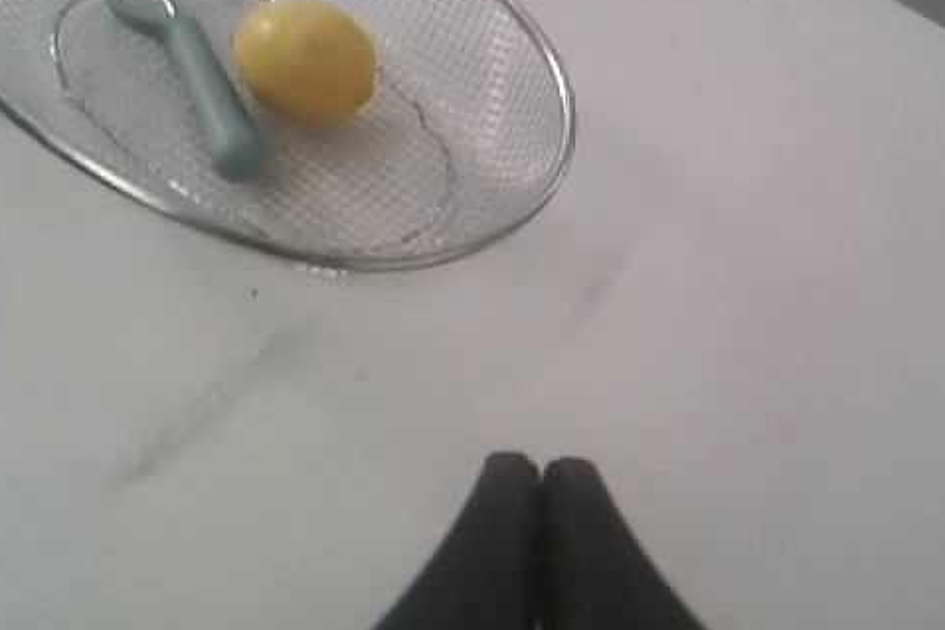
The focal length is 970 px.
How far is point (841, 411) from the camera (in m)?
0.455
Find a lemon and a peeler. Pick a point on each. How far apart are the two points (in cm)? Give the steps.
Lemon: at (303, 56), depth ~ 43.9 cm
Peeler: at (234, 141), depth ~ 43.1 cm
Offset across the image ~ 4.9 cm
Depth offset = 43.9 - 43.1 = 0.8 cm
Total distance = sqrt(offset across the image**2 + depth offset**2) = sqrt(4.9**2 + 0.8**2) = 5.0 cm
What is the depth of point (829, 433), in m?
0.447
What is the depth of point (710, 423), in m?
0.436
